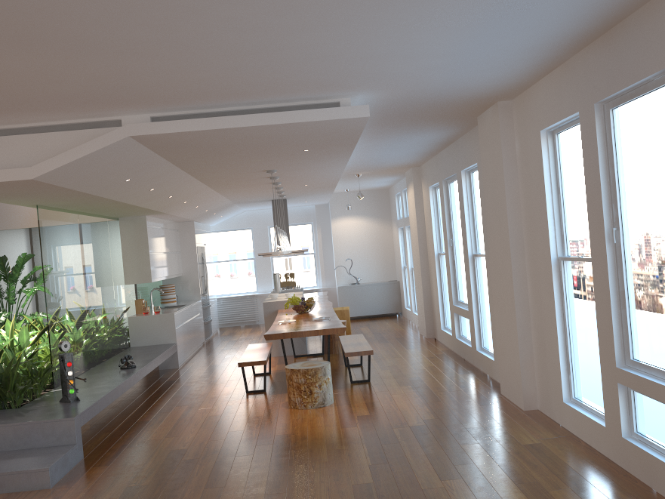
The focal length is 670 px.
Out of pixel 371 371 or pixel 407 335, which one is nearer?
pixel 371 371

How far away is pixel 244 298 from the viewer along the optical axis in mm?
14893

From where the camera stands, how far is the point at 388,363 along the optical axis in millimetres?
8689

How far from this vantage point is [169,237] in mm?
11308

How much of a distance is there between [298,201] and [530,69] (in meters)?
8.69

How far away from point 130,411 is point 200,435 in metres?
1.58

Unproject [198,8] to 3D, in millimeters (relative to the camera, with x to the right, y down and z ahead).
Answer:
(-610, -1094, 3043)

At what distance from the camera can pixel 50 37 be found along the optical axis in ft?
10.6

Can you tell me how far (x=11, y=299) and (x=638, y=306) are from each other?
792cm

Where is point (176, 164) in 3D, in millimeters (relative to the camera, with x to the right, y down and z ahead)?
(-1561, -844, 6682)

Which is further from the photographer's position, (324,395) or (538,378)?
(324,395)

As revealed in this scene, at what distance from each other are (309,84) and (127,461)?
130 inches

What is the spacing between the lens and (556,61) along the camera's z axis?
4605 mm

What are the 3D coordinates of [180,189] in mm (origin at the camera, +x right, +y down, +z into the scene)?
(-1866, -742, 8227)

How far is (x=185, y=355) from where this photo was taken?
1033cm

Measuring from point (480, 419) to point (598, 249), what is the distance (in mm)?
2024

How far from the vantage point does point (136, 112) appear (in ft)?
16.5

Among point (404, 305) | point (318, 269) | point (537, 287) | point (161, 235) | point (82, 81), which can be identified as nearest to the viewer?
point (82, 81)

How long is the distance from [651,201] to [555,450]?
1949 millimetres

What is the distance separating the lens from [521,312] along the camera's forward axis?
19.2 ft

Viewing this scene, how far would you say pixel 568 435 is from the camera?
506 centimetres

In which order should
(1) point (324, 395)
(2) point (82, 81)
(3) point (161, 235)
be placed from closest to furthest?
1. (2) point (82, 81)
2. (1) point (324, 395)
3. (3) point (161, 235)

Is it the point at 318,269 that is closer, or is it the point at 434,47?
the point at 434,47
